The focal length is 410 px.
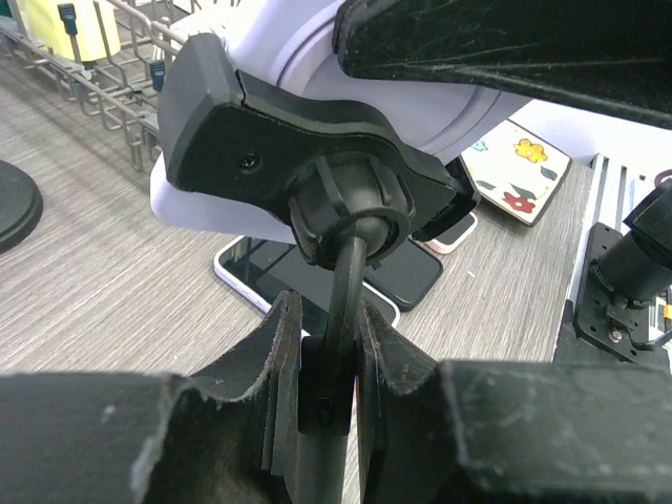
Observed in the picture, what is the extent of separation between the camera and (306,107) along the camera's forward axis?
91mm

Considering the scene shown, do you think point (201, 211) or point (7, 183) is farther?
point (7, 183)

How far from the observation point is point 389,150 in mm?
102

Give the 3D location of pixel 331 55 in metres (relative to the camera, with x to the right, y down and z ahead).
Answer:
(-0.001, -0.041, 0.085)

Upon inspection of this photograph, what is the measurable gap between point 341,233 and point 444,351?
0.269m

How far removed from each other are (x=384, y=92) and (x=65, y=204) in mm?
345

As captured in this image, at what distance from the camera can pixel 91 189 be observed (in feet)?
1.187

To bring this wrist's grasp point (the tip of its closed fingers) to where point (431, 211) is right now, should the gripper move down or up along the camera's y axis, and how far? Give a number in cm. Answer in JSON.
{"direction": "up", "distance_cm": 3.2}

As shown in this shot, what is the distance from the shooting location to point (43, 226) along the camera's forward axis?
0.326m

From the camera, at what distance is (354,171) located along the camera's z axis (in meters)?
0.100

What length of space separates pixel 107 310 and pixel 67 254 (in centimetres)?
6.2

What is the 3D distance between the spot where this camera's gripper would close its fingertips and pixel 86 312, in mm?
224

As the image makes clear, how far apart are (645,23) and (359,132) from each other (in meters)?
0.059

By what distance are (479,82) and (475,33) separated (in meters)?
0.011

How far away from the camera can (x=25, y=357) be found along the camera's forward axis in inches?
10.26

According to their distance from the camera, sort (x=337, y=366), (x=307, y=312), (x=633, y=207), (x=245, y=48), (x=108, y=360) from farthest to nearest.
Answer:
(x=633, y=207) > (x=307, y=312) > (x=108, y=360) > (x=337, y=366) > (x=245, y=48)

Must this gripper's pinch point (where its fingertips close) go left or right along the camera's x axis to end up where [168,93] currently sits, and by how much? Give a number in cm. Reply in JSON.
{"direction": "left", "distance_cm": 3.4}

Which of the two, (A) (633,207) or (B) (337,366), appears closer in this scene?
(B) (337,366)

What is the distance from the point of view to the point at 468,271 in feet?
1.344

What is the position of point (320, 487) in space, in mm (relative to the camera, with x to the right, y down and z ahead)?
(-5, 67, 118)

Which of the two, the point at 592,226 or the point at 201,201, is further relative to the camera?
the point at 592,226

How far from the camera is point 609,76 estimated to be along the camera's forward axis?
3.36 inches

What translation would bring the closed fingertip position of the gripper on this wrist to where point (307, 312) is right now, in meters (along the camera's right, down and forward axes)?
(-0.020, 0.027, 0.172)

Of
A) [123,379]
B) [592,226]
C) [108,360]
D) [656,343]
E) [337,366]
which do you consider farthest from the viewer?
[592,226]

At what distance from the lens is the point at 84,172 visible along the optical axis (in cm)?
37.2

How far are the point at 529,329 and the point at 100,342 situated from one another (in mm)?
355

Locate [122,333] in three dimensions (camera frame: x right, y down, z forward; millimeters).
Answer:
(-150, 55, 286)
